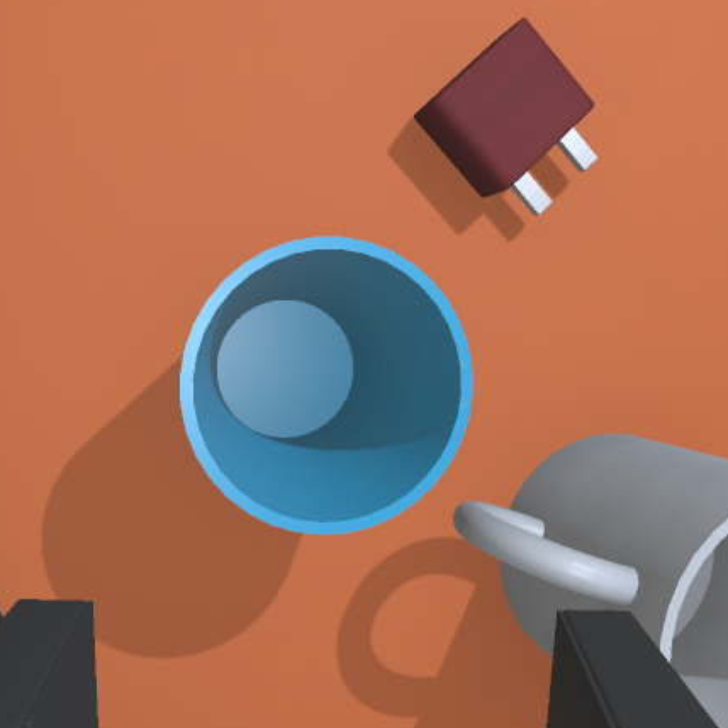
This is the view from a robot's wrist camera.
How far does the spot at pixel 564,85 lie from the point of view of this shot in centimeters?
approximately 28.0cm
Give the depth of the spot at pixel 46,114 relative to the camera. Give it in centimeters.
approximately 26.8cm
Which lies at a shorter distance from the camera: the mug at 657,550 or the spot at pixel 121,425?
the mug at 657,550
